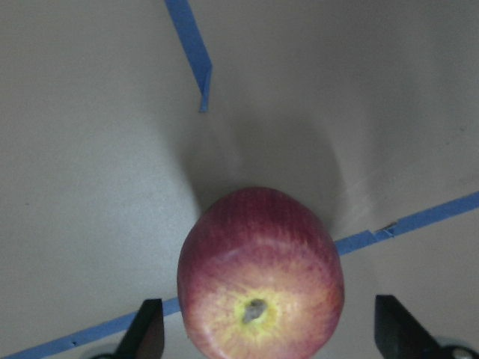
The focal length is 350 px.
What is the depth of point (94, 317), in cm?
20.7
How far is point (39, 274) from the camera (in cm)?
19.7
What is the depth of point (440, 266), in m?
0.202
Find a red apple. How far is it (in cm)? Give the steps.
Location: (262, 284)
Edges: (177, 273), (341, 273)
Size in pixels = 341 - 177 = 164 px
Actual size ≈ 6.7 cm
Depth = focal length · actual size / size in pixels = 350 · 6.7 / 164 = 14.3 cm
